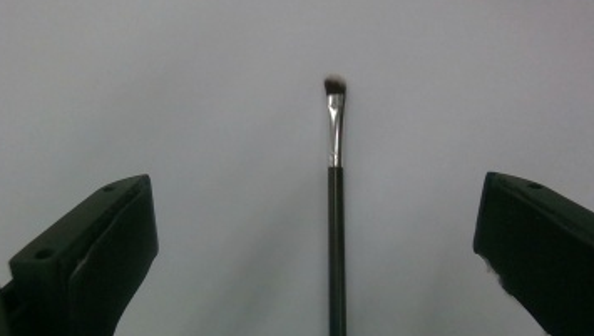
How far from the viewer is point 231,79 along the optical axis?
0.196 metres

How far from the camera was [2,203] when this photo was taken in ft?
0.575

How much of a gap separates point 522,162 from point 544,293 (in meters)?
0.122

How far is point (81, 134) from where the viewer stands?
18.7 cm

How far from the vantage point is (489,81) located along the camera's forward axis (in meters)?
0.195

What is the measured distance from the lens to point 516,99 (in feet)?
0.627

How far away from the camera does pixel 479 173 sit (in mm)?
179

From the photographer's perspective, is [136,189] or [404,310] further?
[404,310]

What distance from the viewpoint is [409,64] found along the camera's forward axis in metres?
0.198

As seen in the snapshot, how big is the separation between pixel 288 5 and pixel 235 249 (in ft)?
0.463

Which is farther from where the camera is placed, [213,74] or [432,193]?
[213,74]

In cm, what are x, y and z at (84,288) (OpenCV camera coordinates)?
(-3.8, 2.2, 6.3)

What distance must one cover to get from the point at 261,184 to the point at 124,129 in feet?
0.261

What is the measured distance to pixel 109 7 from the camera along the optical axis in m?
0.211

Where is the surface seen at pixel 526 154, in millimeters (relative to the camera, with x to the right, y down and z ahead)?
(112, -7, 182)

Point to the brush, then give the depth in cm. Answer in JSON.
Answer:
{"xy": [335, 216], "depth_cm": 16.9}

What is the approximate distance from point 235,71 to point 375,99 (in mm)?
77

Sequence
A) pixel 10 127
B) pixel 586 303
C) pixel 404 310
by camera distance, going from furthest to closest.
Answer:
pixel 10 127, pixel 404 310, pixel 586 303
